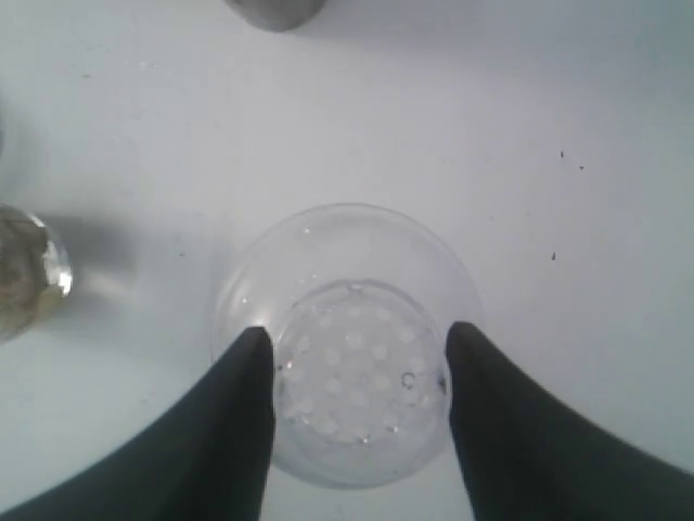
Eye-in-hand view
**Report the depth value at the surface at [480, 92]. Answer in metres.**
0.304

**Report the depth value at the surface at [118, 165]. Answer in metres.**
0.315

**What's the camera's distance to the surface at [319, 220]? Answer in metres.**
0.309

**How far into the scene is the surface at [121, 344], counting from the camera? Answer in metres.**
0.318

